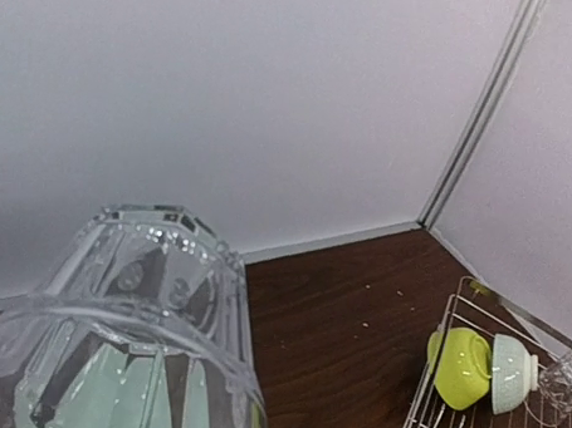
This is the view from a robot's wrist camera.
Looking at this photo, what's the depth of the spot at column 338, row 118 in cm? A rough figure will do.
59 cm
Of the spot at column 317, row 417 and the spot at column 296, row 328, which has the smaller depth?
The spot at column 317, row 417
Verify: the spot at column 419, row 48 has smaller depth from the camera than the spot at column 547, row 392.
No
Is the spot at column 514, row 284 more than 130 cm from where the picture was taken?
No
The spot at column 330, row 196 — depth in cm? A rough figure will do.
69 cm
